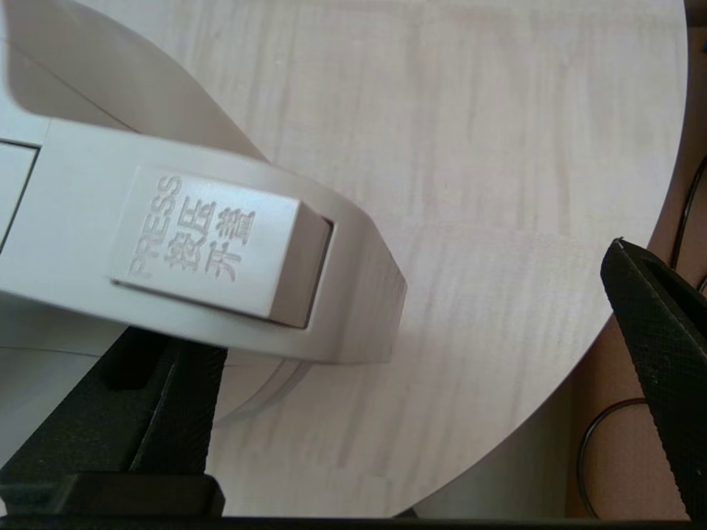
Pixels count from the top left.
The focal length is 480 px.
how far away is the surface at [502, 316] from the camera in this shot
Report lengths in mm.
227
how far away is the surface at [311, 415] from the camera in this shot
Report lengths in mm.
241
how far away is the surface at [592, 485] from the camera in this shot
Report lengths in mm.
451
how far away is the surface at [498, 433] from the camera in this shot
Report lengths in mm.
218
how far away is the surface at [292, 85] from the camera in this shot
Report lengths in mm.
282
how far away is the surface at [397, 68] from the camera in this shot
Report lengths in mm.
269
